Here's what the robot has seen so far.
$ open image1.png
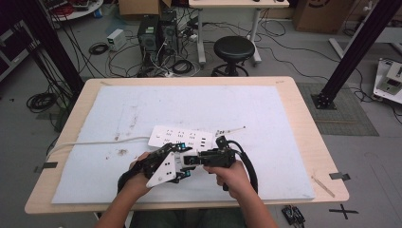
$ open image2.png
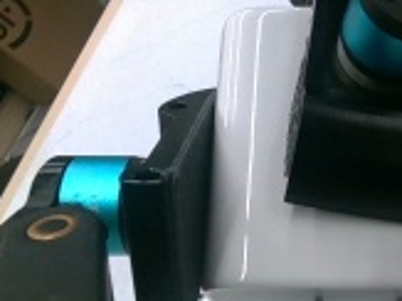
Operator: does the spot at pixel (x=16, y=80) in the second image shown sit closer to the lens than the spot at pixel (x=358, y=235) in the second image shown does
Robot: No.
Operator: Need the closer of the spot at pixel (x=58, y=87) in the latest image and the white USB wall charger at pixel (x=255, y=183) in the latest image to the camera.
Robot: white USB wall charger at pixel (x=255, y=183) in the latest image
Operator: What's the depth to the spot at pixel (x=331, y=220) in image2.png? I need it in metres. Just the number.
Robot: 0.08
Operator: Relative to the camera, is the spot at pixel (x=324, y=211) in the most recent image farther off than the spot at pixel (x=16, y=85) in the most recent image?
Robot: No.
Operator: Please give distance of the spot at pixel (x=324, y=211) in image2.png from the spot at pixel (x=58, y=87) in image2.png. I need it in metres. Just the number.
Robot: 2.60
